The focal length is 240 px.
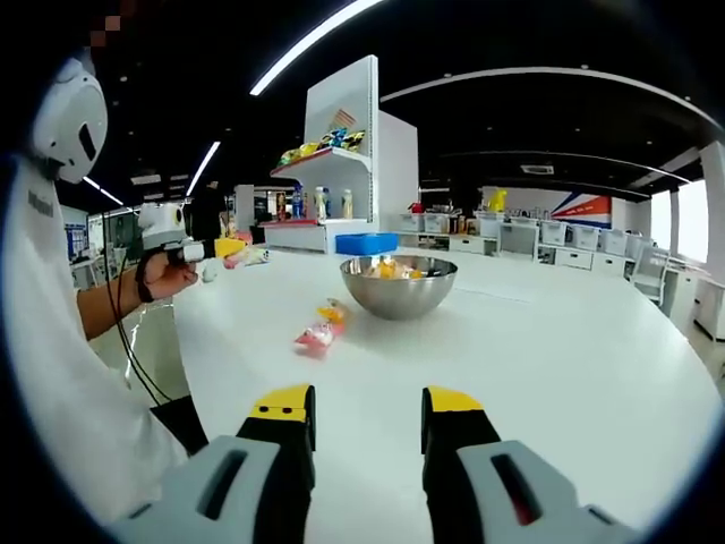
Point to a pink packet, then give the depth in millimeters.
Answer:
(313, 336), 303 millimeters

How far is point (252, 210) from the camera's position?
22.442 feet

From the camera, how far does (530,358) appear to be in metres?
0.251

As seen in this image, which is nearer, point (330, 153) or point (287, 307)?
point (287, 307)

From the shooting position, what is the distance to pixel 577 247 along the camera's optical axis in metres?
1.648

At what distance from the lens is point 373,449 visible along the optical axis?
0.491ft

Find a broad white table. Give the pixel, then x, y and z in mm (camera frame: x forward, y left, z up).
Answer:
(544,340), at (289, -263, -104)

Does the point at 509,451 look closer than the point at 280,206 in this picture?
Yes

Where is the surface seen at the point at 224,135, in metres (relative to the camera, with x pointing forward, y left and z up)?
(3.223, 2.735, 2.536)

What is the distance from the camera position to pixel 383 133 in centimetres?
296.1

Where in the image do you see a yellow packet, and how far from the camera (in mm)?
(331, 308), 381 mm

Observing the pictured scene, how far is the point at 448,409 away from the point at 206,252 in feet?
1.122

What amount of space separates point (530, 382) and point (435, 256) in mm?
886

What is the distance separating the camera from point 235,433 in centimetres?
14.7

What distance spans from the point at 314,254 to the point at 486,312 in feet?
2.970

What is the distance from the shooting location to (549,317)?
14.32 inches

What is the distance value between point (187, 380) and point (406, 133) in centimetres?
395.9

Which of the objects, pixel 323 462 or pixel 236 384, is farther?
pixel 236 384

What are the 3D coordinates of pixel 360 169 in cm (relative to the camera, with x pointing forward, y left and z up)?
(128.8, 7.3, 59.9)

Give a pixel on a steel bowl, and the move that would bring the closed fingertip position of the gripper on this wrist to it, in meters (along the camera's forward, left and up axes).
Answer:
(398,286), offset (0.189, -0.022, 0.038)

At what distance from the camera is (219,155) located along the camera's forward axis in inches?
158.93
